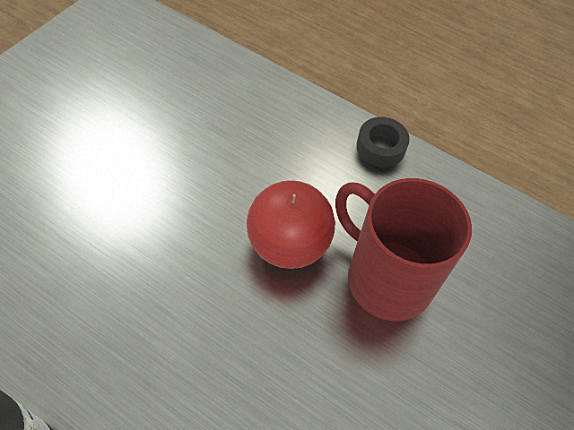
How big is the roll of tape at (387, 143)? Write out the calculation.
Actual size ≈ 5.1 cm
Edge pixels: (358, 136), (406, 148)
Apparent size = sqrt((406 - 358)^2 + (148 - 136)^2) = 49 px
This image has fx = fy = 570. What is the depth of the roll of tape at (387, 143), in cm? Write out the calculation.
Depth = focal length * actual size / apparent size = 570 * 5.1 / 49 = 59.3 cm
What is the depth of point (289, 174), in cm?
57.9
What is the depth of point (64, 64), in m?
0.643
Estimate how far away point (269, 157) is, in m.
0.589
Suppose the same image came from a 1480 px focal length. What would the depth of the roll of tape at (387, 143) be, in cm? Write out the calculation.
Depth = focal length * actual size / apparent size = 1480 * 5.1 / 49 = 154.0 cm
